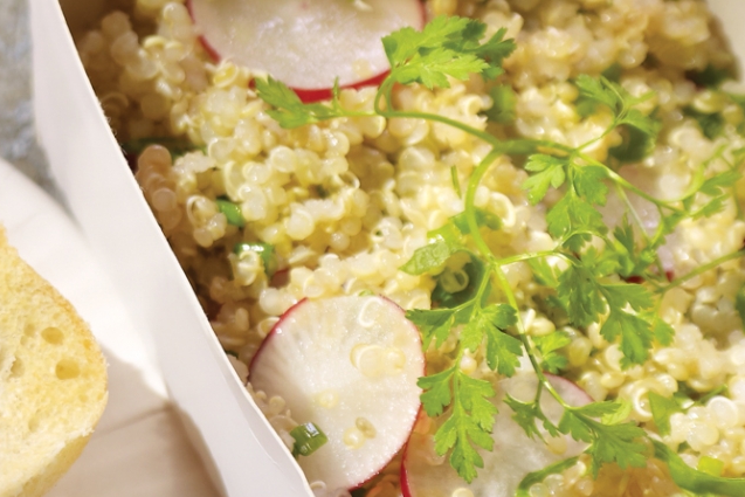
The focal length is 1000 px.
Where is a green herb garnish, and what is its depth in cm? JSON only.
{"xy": [578, 255], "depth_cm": 15.7}
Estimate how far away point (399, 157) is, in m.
0.169
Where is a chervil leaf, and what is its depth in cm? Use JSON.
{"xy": [445, 52], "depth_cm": 14.9}
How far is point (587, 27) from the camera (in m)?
0.179
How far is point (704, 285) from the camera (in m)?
0.170
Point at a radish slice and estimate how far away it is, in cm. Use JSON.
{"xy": [345, 381], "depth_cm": 15.1}
